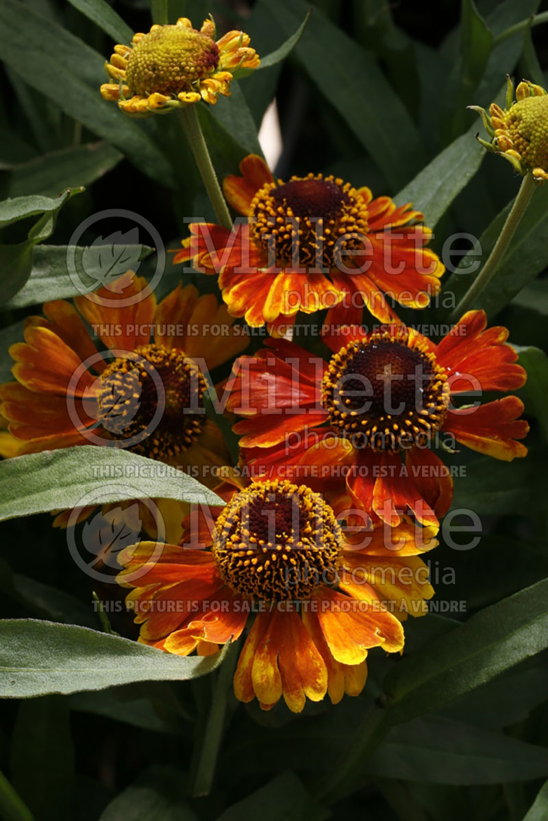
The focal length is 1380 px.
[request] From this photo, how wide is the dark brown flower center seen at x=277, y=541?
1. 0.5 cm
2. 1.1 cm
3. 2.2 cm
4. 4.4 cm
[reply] 3
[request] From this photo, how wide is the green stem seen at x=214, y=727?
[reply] 0.3 cm
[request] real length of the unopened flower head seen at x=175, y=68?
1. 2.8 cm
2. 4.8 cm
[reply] 1
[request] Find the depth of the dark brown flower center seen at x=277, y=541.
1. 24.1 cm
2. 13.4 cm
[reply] 1
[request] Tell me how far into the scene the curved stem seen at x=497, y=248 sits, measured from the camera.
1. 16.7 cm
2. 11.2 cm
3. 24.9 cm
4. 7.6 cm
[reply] 3
